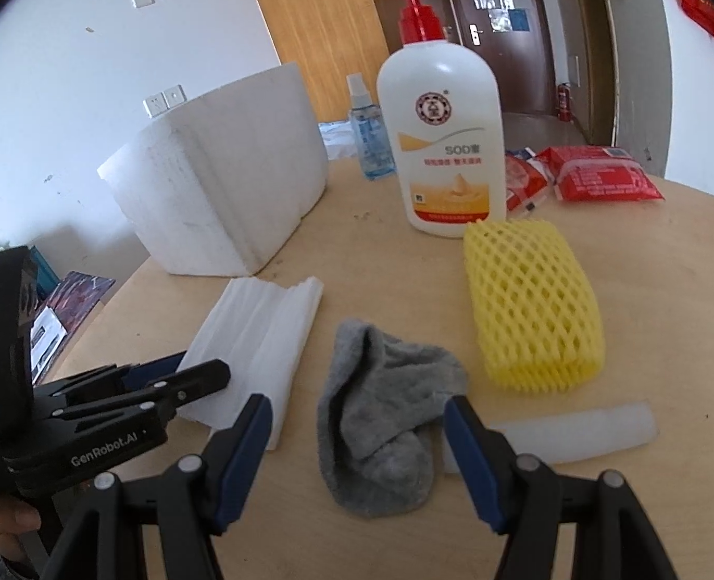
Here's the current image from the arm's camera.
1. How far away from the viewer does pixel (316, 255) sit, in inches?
About 11 inches.
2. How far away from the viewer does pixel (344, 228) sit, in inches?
About 11 inches.
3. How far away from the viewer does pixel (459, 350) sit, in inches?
About 6 inches.
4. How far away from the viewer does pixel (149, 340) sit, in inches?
About 10 inches.
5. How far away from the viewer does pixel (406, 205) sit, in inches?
About 10 inches.
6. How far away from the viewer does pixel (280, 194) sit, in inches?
About 11 inches.
